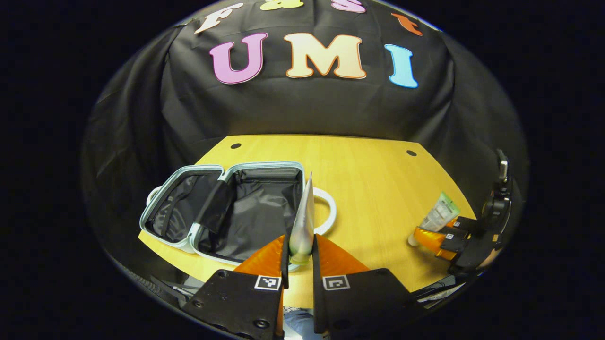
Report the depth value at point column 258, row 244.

~0.276 meters

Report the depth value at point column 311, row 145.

~0.629 meters

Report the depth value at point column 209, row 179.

~0.401 meters

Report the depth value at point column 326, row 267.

~0.079 meters

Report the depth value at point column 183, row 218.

~0.263 meters

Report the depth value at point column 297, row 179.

~0.414 meters

